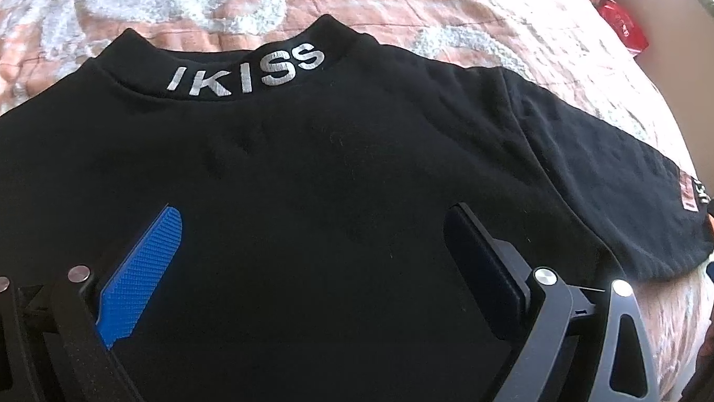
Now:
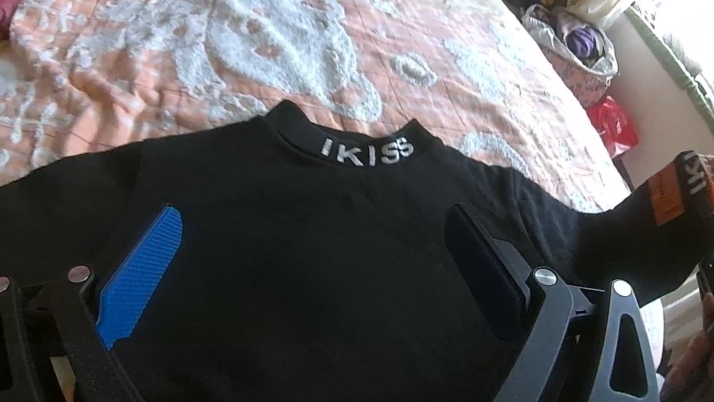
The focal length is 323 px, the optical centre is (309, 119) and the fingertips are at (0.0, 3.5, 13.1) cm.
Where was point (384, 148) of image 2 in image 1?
[264, 62]
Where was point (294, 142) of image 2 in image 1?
[132, 82]
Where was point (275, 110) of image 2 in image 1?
[111, 46]
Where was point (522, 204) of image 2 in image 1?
[527, 121]
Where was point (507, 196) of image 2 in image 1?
[500, 110]
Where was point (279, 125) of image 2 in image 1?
[113, 64]
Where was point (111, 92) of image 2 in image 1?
out of view
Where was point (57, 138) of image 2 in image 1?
out of view
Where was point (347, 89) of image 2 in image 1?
[234, 0]
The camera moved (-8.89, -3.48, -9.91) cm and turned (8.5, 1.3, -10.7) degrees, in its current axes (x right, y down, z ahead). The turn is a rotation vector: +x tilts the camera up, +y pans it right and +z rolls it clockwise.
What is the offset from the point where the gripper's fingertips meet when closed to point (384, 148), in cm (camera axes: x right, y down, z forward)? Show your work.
Match in image 1: (264, 62)
Lens distortion: small
Without the rotation = (264, 62) rotated by (-8.5, -1.3, 10.7) degrees = (264, 102)
Shift in x = 264 - 384 = -120 px
Pixels from centre = 264 - 309 = -45 px
Depth = (focal length * move right - pixels from centre * move ahead) / shift = (323 * (-8.89) - (-45) * (-9.91)) / (-120) = (-2871.47 - 445.95) / (-120) = -3317.42 / (-120) = 27.6 cm
Right of the camera = (x - centre x) * depth / focal length = (384 - 309) * 27.6 / 323 = 6.4 cm
Down from the camera = (y - centre y) * depth / focal length = (148 - 119) * 27.6 / 323 = 2.5 cm
Offset = (right, down, depth) - fingertips = (6.4, 2.5, 27.6) - (0.0, 3.5, 13.1) = (6.4, -1.0, 14.5) cm
Between the fingers? no
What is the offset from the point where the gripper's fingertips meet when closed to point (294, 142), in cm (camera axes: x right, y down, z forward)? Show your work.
Match in image 1: (132, 82)
Lens distortion: too large to triangulate
Depth ~ 26.0 cm
Right of the camera = (x - centre x) * depth / focal length = (294 - 309) * 26.0 / 323 = -1.2 cm
Down from the camera = (y - centre y) * depth / focal length = (142 - 119) * 26.0 / 323 = 1.9 cm
Offset = (right, down, depth) - fingertips = (-1.2, 1.9, 26.0) - (0.0, 3.5, 13.1) = (-1.2, -1.6, 12.9) cm
Between the fingers? no
